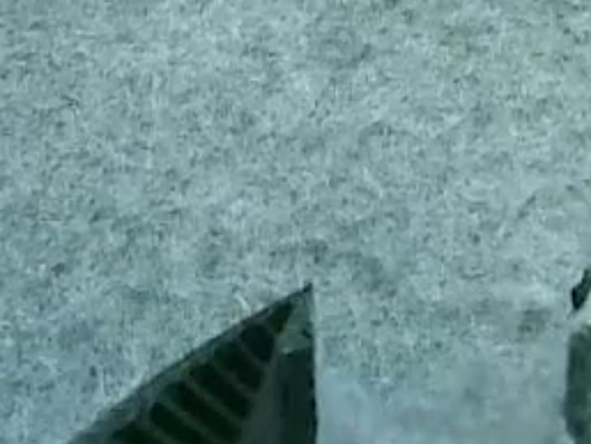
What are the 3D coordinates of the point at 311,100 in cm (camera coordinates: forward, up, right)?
(19.1, 2.3, 0.3)

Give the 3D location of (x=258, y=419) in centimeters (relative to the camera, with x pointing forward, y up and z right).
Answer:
(11.2, -2.1, -0.4)

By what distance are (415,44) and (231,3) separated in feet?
0.12

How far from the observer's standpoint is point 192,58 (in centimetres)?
19.8

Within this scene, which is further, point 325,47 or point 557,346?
point 325,47

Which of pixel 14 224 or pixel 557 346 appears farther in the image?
pixel 14 224

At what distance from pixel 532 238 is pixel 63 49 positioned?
97mm

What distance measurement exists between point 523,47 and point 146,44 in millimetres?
72

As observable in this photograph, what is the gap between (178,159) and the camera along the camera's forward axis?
191 millimetres

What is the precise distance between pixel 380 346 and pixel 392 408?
1.0cm

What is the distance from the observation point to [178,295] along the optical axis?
18.1 centimetres

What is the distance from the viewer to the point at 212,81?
0.20m

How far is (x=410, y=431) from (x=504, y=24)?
0.08m

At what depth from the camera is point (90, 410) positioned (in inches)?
6.95

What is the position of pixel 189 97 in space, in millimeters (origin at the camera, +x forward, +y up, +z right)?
(195, 23, -20)

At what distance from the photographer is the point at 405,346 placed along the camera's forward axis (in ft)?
0.56

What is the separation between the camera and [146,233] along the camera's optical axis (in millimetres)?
187

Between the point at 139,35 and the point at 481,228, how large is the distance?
77 mm

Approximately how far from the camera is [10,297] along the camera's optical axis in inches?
7.33

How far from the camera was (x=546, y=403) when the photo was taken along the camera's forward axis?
16.5 cm
